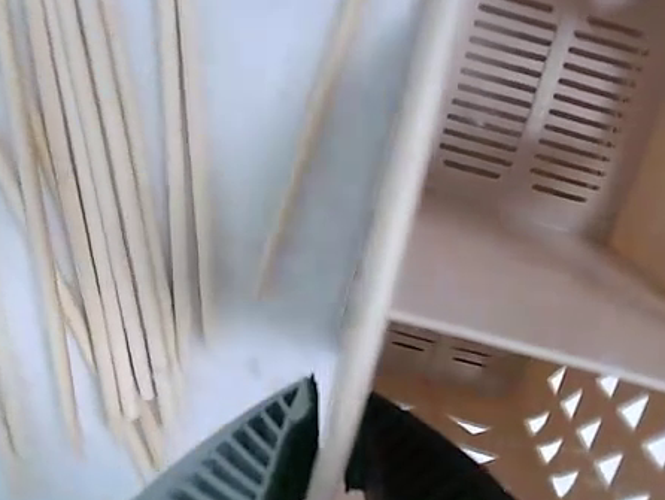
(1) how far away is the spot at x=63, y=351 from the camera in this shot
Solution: That's 256 mm.
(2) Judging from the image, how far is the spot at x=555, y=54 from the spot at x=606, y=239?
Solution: Just about 65 mm.
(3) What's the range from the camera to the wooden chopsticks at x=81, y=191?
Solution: Looks like 237 mm.
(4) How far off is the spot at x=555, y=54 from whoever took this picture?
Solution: It's about 218 mm away.
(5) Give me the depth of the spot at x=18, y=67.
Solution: About 225 mm.
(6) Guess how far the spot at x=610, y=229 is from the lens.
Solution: Somewhere near 232 mm.
